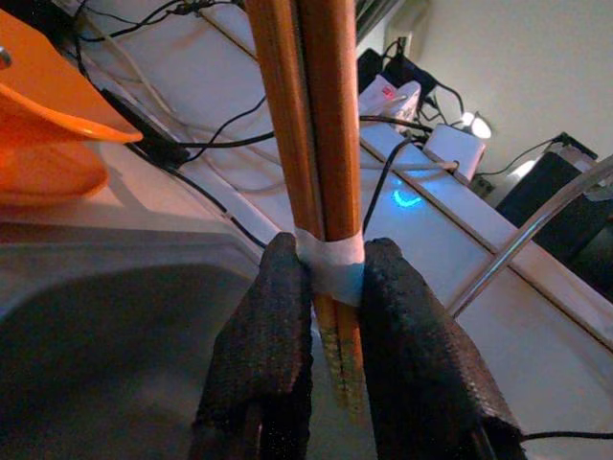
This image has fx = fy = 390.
| depth to the point at <313, 143> (mm) | 67 |
| d(the point at <37, 190>, the point at <233, 105>) (mm) | 349 |
| dist the point at <445, 315> to the point at <443, 198> (mm) | 431 |
| depth at the point at <526, 200> (mm) | 546 |
| excess range of the point at <233, 105> relative to the point at <445, 315> (mm) | 458 |
| depth to the point at <37, 190> (mm) | 213 |
| front-most of the point at <443, 198>, the point at <319, 260> | point at <319, 260> |
